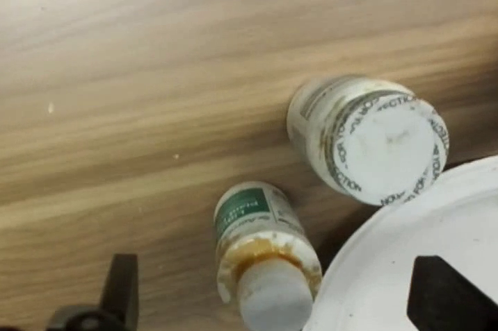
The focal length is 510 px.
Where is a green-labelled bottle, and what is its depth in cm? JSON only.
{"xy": [265, 256], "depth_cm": 19.6}
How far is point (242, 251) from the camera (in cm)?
19.9
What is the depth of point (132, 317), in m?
0.137
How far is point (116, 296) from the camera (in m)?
0.129
